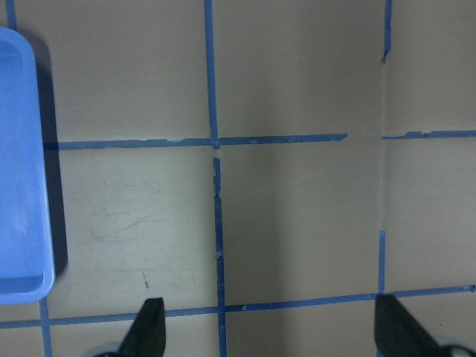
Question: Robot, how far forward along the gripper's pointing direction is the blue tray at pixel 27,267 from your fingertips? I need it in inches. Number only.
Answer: 11

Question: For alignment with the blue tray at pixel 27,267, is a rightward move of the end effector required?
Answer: No.

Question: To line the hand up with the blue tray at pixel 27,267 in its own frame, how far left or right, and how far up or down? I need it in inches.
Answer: 12 left, 4 down

